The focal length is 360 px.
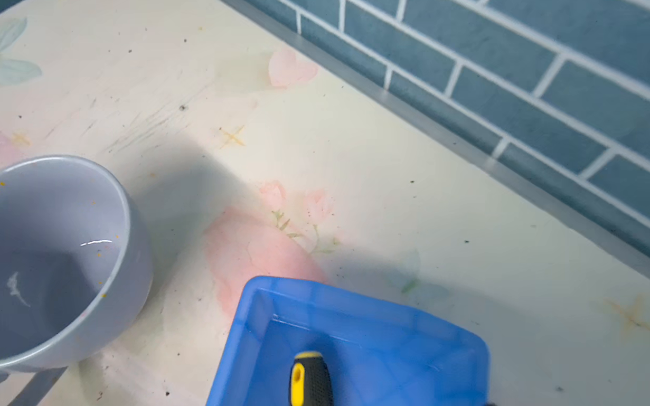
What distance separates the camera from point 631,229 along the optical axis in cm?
29.3

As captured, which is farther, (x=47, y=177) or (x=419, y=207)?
(x=419, y=207)

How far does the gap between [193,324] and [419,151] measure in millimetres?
229

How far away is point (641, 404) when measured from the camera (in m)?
0.235

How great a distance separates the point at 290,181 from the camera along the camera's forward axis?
0.301m

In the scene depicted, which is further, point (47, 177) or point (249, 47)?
point (249, 47)

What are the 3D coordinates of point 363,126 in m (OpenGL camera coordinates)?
(0.034, 0.064, -0.333)

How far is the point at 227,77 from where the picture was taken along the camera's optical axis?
356 mm

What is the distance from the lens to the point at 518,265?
277 mm

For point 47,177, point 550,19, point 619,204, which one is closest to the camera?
point 47,177

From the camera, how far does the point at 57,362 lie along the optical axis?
171mm

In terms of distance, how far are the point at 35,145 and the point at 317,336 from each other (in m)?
0.302

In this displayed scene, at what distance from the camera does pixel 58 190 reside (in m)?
0.209

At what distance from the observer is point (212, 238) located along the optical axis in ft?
0.893

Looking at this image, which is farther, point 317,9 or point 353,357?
point 317,9

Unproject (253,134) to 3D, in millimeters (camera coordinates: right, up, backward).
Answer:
(-66, 58, -324)

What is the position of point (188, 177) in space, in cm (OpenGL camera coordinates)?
(-11.7, 1.9, -29.8)

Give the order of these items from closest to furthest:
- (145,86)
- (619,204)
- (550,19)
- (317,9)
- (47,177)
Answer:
(47,177), (550,19), (619,204), (145,86), (317,9)

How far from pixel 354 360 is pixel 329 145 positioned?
0.170 metres

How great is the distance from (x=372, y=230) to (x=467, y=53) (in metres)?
0.156

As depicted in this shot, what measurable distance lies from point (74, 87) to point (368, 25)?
29.7cm

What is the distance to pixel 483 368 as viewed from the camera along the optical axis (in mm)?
184

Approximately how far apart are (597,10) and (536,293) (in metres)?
0.175
